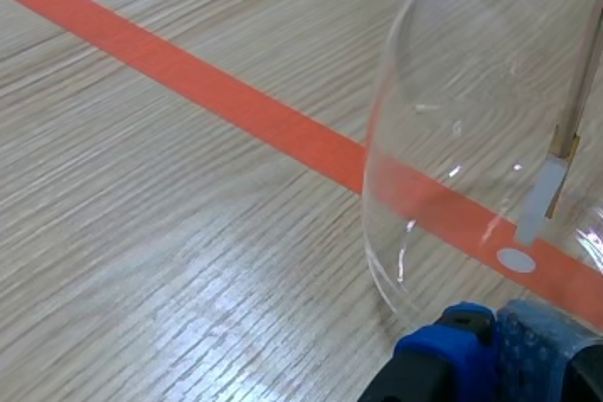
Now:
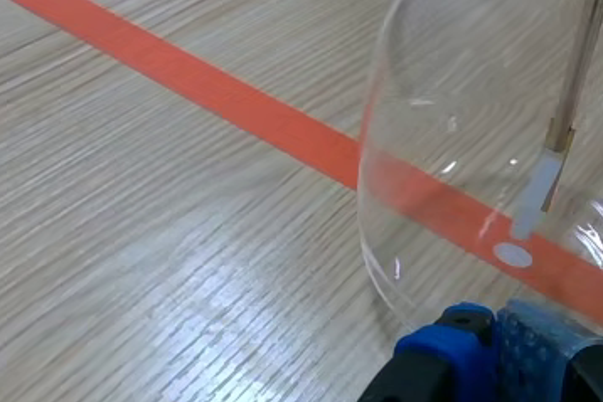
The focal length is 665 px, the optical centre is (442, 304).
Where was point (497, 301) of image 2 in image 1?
[499, 303]
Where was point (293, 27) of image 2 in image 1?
[299, 31]
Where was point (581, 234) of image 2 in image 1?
[584, 240]
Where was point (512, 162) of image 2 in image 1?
[516, 167]
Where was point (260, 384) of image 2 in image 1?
[263, 386]
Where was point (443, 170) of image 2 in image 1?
[448, 175]
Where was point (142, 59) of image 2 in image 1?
[148, 61]
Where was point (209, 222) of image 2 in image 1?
[214, 225]
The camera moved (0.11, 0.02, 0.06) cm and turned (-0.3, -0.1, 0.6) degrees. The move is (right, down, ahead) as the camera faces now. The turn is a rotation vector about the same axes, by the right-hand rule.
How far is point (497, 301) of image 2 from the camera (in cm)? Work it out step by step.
Match in image 1: (499, 303)
Lens distortion: small
Corrected for the turn = (499, 303) rotated by (0.3, 0.1, -0.6) degrees = (500, 299)
Shift in x = 500 - 497 = 3 px, too small to triangulate
Depth by eye ≈ 18.9 cm
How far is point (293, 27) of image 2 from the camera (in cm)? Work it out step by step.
Match in image 1: (299, 31)
Lens distortion: small
Corrected for the turn = (299, 31) rotated by (0.3, 0.1, -0.6) degrees = (297, 29)
Shift in x = 297 - 293 = 4 px, too small to triangulate
Depth by eye ≈ 26.4 cm
